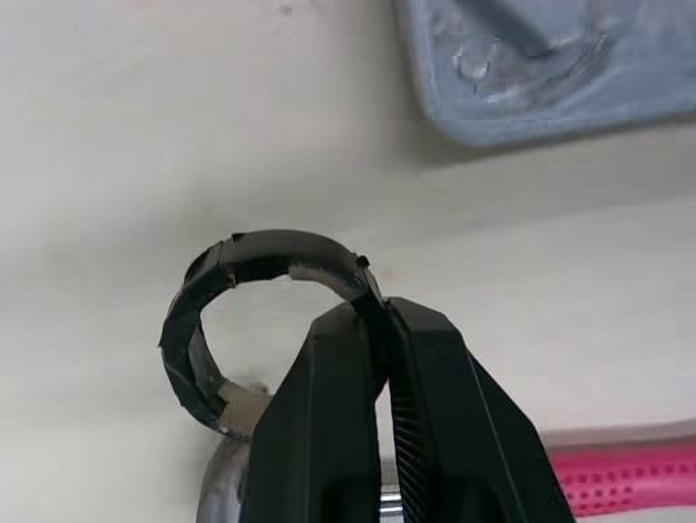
farther from viewpoint the spot at [207, 158] vs the spot at [368, 308] = spot at [207, 158]
